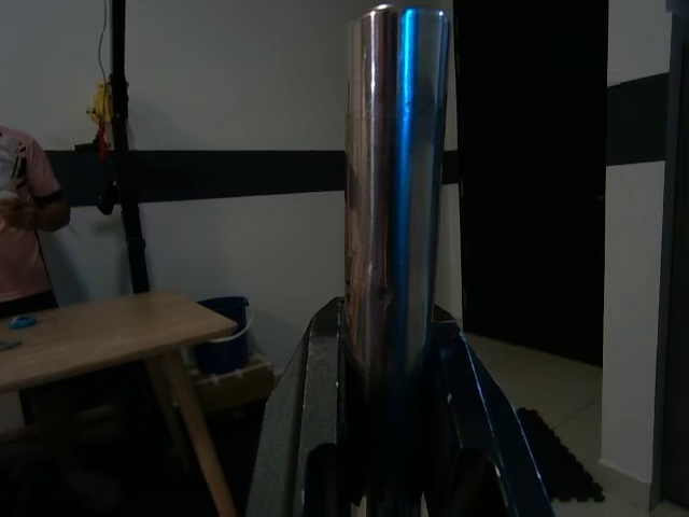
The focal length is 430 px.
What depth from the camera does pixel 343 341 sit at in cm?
7.8

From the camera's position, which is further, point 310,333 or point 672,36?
point 672,36

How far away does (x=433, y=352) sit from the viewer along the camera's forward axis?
77 millimetres

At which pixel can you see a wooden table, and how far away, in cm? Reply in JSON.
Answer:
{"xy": [97, 335], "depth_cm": 95.8}

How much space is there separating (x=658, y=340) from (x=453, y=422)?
1.320 m

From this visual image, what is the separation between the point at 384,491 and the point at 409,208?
0.052 metres

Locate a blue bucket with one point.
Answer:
(224,355)

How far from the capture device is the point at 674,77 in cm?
99.7

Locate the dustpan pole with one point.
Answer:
(397, 217)

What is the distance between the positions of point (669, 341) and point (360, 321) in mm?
1345

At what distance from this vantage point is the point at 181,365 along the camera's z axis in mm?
963

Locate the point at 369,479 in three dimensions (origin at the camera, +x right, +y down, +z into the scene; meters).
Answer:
(0.005, 0.041, 0.078)

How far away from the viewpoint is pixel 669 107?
100.3 cm

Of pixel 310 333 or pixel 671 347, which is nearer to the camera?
pixel 310 333

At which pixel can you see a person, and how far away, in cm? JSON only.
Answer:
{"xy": [25, 217], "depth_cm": 111.8}

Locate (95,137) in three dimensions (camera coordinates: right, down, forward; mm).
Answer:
(-865, -421, 1487)

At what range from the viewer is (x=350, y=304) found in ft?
0.246

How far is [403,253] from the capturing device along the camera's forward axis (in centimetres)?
6.8

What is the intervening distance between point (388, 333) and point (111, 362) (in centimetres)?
91.1

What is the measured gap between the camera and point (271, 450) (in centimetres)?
6.2

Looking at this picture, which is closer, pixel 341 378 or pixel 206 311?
pixel 341 378
